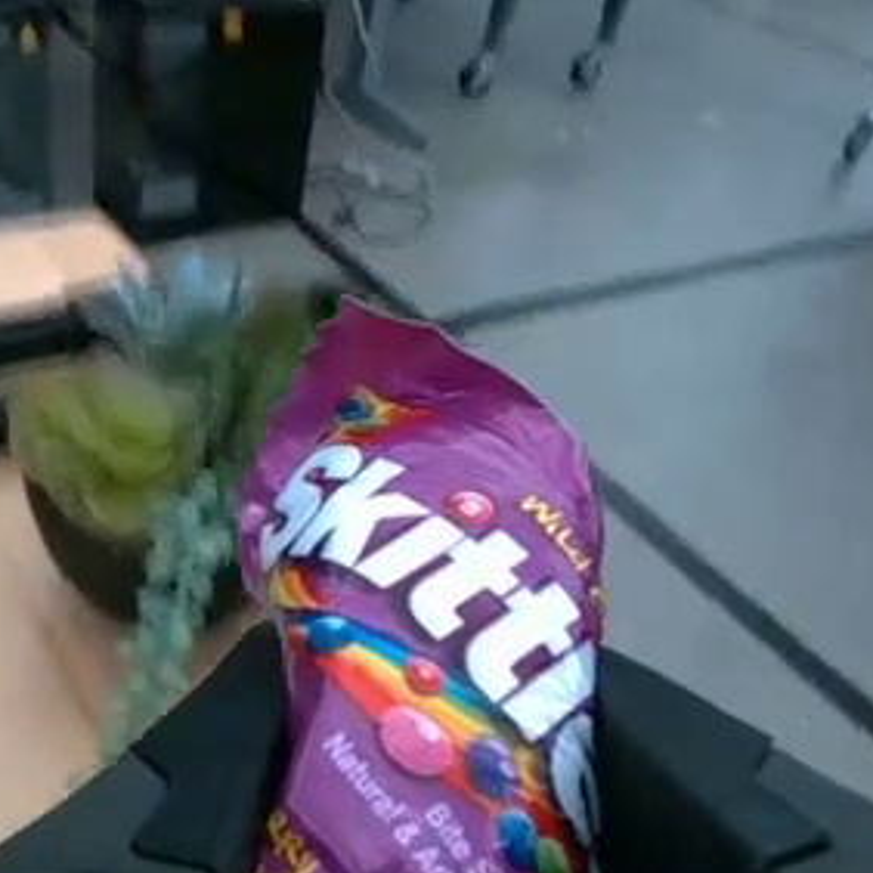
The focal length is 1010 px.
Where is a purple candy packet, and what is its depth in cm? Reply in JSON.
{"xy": [431, 586], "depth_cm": 9.0}
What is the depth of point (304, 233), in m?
2.570
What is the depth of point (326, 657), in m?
0.086
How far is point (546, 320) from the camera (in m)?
2.405
